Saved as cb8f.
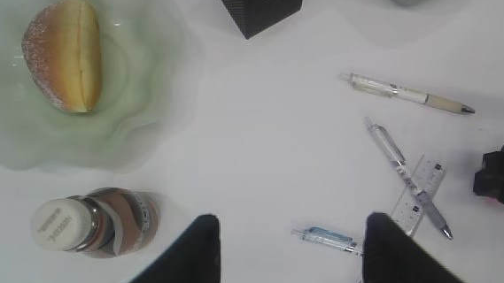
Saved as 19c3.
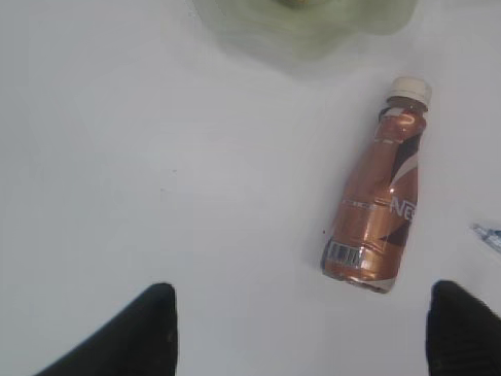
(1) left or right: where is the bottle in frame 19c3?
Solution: Right
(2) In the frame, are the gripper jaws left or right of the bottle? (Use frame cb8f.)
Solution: Right
